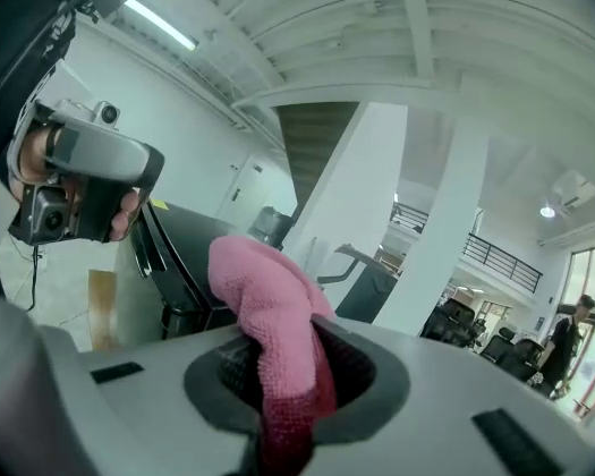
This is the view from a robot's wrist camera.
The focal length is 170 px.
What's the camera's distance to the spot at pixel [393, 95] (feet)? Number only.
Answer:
3.4
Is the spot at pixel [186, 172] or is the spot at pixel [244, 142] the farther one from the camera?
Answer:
spot at pixel [244, 142]
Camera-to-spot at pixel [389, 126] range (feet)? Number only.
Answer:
5.8
